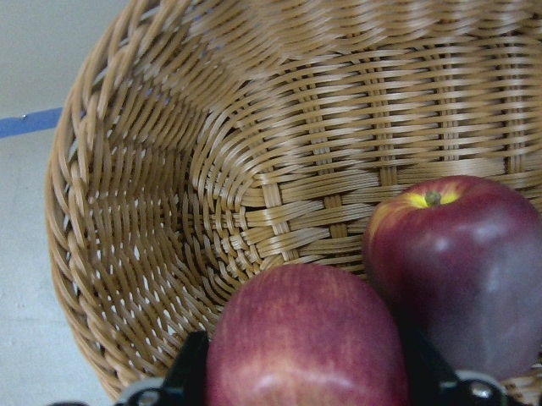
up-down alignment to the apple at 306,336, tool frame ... 0.02 m up
